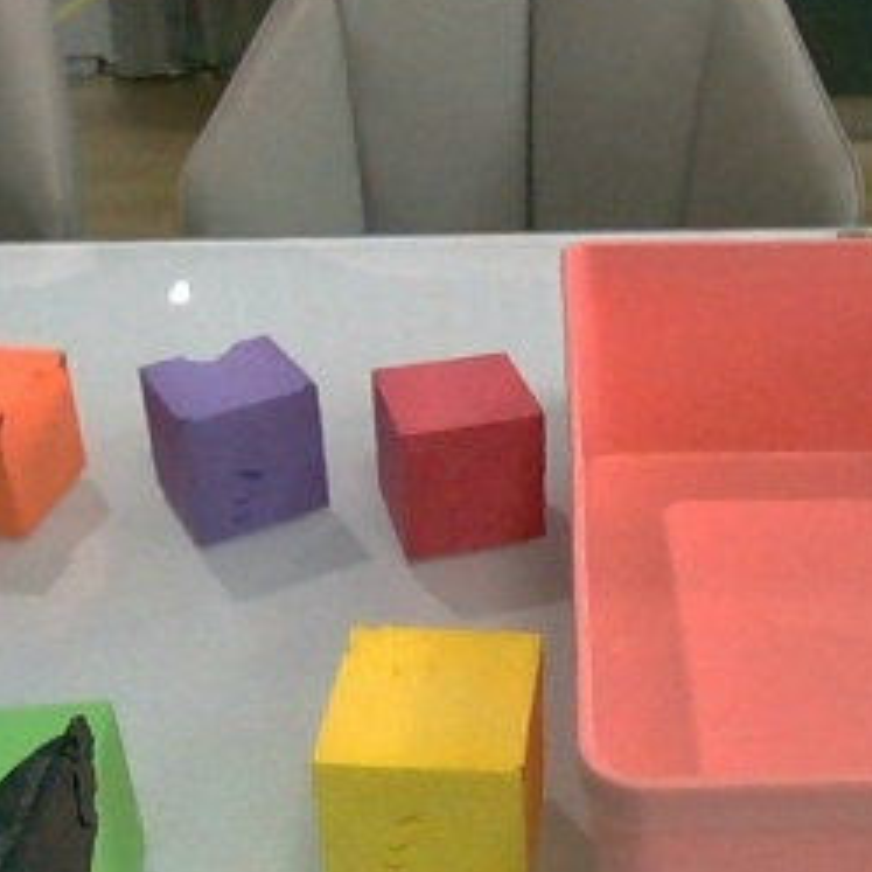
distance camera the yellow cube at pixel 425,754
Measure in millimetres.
Depth: 387 mm.

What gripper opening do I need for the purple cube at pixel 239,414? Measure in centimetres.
7.5 cm or so.

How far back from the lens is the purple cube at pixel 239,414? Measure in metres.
About 0.569 m from the camera.

